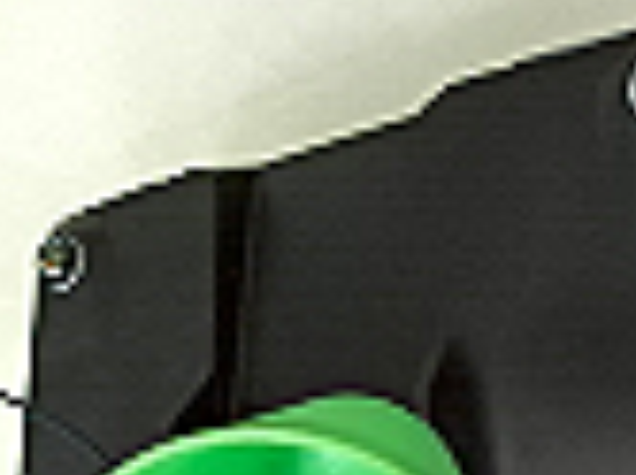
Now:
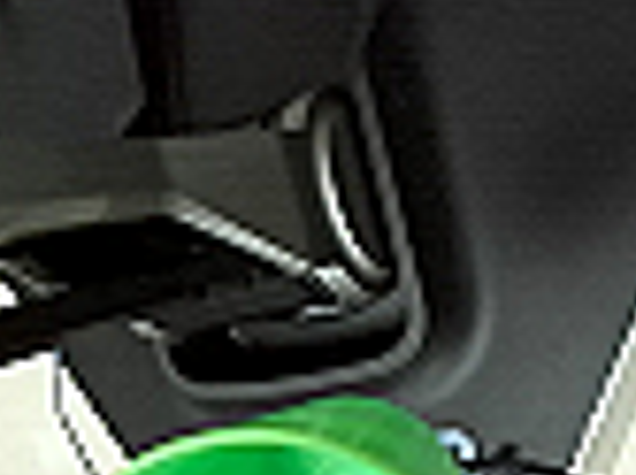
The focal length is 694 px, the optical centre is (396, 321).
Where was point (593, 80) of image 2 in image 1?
out of view
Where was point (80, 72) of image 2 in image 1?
[158, 334]
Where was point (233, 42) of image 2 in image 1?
[305, 331]
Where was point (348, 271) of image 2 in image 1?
out of view
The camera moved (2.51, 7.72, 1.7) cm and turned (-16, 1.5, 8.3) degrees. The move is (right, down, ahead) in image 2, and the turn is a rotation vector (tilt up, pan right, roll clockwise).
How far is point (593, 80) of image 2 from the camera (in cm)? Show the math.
In image 1: out of view, so can't triangulate
Depth ≈ 37.8 cm
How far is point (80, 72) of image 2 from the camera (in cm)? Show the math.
In image 1: (158, 334)
Lens distortion: small
Without the rotation = (158, 334) rotated by (16, -1.5, -8.3) degrees = (121, 174)
Disparity in y = 174 - 72 = 102 px
Pixels from centre = 174 - 321 = -147 px
Depth = (focal length * move down - pixels from centre * move ahead) / disparity = (694 * 7.72 - (-147) * 1.7) / 102 = (5357.68 - (-249.9)) / 102 = 5607.58 / 102 = 55.0 cm
